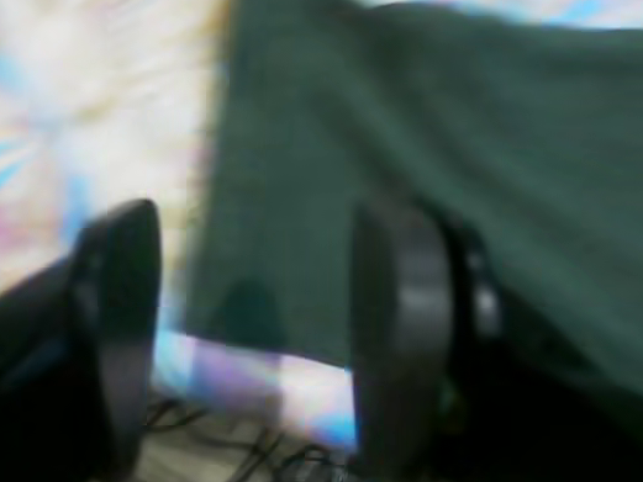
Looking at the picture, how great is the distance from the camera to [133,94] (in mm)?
180

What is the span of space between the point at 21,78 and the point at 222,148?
2.21 inches

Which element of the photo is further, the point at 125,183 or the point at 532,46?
the point at 532,46

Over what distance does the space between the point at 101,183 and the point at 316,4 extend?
78mm

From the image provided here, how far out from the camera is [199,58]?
0.605ft

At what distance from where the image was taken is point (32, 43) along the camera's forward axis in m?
0.177

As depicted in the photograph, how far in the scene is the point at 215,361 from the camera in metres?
0.177

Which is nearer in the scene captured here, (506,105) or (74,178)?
(74,178)

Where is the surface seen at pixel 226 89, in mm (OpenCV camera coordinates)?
(-26, -41, 185)

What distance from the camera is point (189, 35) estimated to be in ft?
0.606

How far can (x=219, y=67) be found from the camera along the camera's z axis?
18.5 cm

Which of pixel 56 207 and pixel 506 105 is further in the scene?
pixel 506 105

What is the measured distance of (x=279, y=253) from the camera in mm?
183

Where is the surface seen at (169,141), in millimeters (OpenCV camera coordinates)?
(-41, -27, 181)

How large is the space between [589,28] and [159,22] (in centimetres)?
12.7

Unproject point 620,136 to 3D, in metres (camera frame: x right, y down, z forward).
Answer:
(0.089, -0.031, 0.209)

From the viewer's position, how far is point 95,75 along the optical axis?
0.588 feet

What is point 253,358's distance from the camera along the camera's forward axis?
179 mm

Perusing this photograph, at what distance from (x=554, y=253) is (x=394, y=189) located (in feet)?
0.167

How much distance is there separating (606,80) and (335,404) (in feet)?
0.415

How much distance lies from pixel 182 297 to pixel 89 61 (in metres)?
0.068
